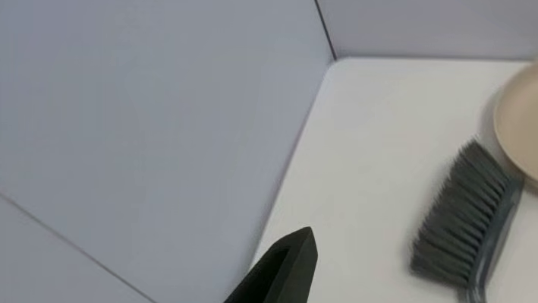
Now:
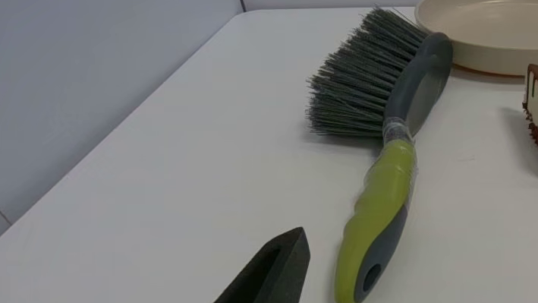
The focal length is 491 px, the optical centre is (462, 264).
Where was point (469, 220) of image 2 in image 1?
out of view
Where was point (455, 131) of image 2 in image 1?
[522, 270]
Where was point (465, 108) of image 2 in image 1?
[532, 238]
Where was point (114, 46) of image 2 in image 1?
[255, 175]
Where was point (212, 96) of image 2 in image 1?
[327, 202]
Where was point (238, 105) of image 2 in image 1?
[349, 216]
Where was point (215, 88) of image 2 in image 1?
[327, 189]
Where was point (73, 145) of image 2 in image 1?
[239, 267]
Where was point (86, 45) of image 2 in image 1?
[240, 189]
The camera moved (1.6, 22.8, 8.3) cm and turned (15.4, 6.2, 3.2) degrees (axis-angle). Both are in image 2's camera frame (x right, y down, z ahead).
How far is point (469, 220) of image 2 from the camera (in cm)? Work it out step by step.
Same point in image 1: out of view, so can't triangulate
Estimated depth ≈ 28.8 cm
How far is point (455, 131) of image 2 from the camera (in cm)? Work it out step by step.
Same point in image 1: (522, 270)
Lens distortion: small
With the camera's turn undone = (522, 270) rotated by (-15.4, -6.2, -3.2) degrees = (474, 403)
Parallax in y = 403 - 131 = 272 px
Pixels from centre = 403 - 264 = 139 px
Depth = (focal length · move down - pixels from centre · move ahead) / parallax = (491 · 22.8 - 139 · 8.3) / 272 = (11194.8 - 1153.7) / 272 = 10041.1 / 272 = 36.9 cm
